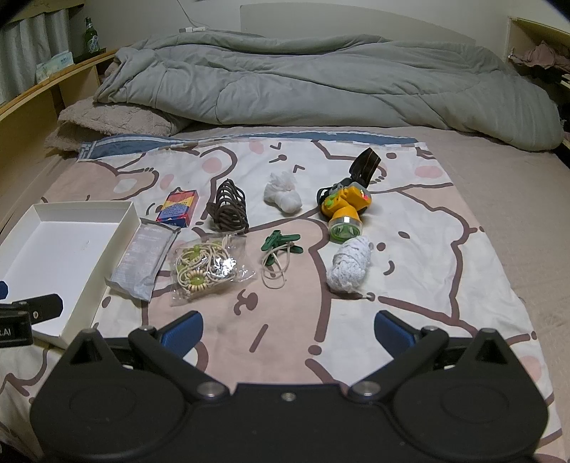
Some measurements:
I'd like to know the width of the white yarn ball @ [351, 261].
Answer: roughly 43 mm
how far is the white yarn ball @ [351, 261] from the grey quilt @ [210, 76] in real life
Answer: It comes to 717 mm.
Depth of the grey quilt @ [210, 76] from the viewer?
Answer: About 662 mm from the camera.
